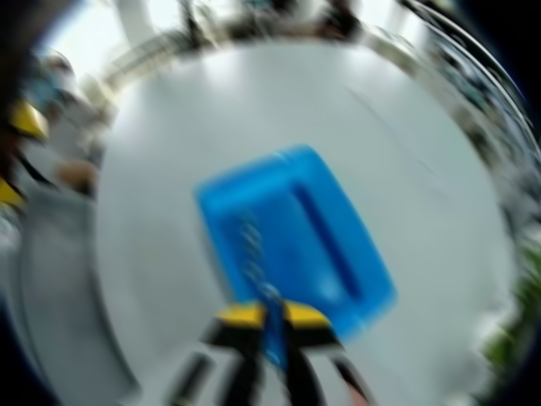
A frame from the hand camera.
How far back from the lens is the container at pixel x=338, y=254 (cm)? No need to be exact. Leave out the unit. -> 18
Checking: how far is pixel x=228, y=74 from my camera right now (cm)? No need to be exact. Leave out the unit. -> 31
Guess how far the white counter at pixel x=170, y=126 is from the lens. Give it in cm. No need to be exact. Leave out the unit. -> 25
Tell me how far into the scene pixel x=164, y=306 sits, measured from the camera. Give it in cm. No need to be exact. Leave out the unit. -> 16
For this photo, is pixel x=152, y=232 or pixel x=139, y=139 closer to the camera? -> pixel x=152, y=232
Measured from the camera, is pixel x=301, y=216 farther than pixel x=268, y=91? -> No
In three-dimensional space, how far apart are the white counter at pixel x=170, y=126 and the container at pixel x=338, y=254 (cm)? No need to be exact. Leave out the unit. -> 33
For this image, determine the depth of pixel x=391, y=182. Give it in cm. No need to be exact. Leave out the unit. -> 23
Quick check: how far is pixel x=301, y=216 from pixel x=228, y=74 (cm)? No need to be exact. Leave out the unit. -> 37
